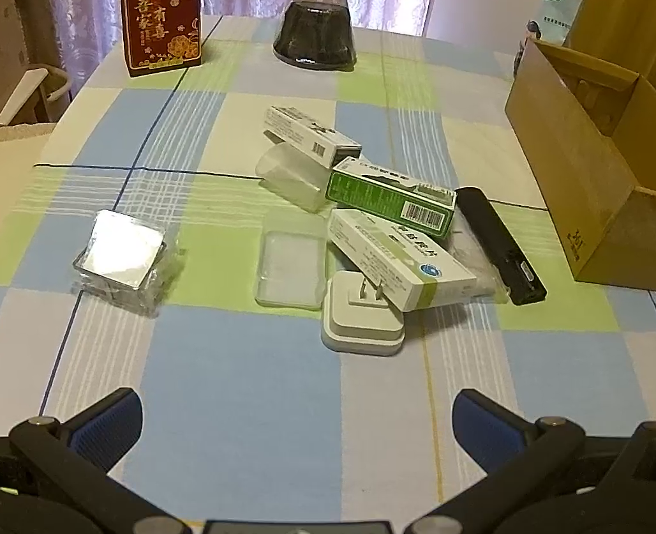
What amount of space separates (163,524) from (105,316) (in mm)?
332

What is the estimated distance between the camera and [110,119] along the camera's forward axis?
1.723 feet

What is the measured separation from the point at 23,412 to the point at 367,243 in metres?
0.296

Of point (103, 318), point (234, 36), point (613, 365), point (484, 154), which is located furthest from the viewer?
point (234, 36)

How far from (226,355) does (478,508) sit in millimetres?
302

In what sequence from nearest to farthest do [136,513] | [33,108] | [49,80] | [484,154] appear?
[136,513], [484,154], [33,108], [49,80]

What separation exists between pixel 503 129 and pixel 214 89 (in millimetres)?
402

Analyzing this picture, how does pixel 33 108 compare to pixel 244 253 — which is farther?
pixel 33 108

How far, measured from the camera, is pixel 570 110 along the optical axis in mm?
465

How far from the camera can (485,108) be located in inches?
25.92

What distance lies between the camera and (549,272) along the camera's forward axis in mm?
456

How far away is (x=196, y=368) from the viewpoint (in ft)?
1.106

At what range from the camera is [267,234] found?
436mm

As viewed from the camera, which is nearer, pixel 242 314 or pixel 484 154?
pixel 242 314

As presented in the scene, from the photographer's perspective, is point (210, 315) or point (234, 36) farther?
point (234, 36)

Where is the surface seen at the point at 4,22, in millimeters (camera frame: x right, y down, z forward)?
(-914, -716, 1000)

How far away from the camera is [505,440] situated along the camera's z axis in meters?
0.107

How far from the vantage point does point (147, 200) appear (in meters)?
0.445

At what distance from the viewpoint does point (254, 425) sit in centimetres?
31.6

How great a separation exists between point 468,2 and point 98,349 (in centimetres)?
129.5

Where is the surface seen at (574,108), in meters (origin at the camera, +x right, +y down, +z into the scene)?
(0.274, -0.174, 0.457)

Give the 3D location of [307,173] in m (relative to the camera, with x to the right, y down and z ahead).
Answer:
(-0.020, -0.092, 0.461)

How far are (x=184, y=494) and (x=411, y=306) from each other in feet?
0.676
